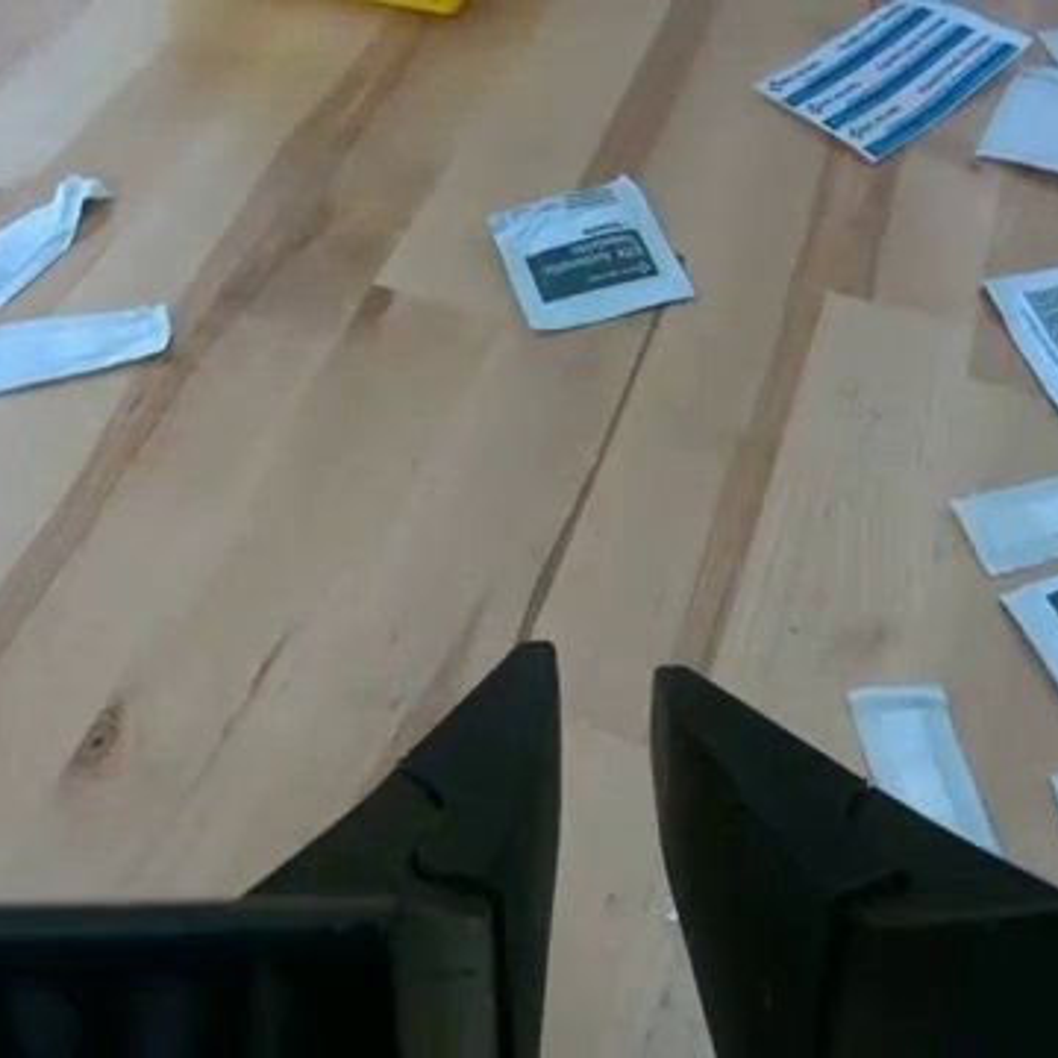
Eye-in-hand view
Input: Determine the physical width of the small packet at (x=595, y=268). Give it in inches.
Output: 2.0
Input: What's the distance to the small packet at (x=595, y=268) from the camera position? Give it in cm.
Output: 29.0
